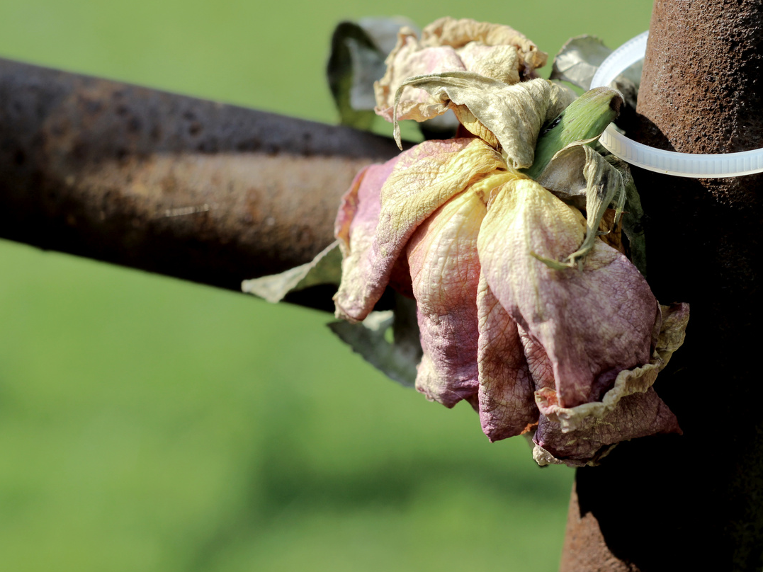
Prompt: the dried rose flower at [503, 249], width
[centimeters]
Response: Roughly 5.9 cm.

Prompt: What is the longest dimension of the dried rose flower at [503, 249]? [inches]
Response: I'd guess 3.3 in.

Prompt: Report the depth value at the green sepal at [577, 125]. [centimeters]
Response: Looks like 26.9 cm.

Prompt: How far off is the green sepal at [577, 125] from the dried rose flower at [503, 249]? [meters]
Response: I get 0.031 m.

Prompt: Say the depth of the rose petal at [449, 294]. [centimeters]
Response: 25.9 cm from the camera.

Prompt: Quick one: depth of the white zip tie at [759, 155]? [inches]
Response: The depth is 10.4 in.

